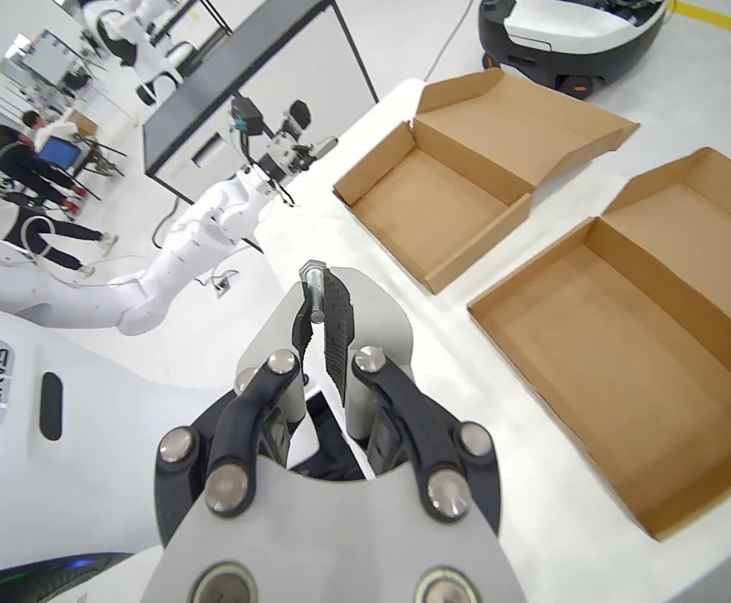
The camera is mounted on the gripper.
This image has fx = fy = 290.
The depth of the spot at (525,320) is 46.1 centimeters.
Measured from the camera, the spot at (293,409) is 8.9 centimeters away.
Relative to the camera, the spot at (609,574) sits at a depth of 33.4 centimeters.
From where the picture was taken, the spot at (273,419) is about 7.9 centimeters away.
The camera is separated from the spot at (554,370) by 42.5 centimeters.
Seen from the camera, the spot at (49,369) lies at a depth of 25.5 centimeters.
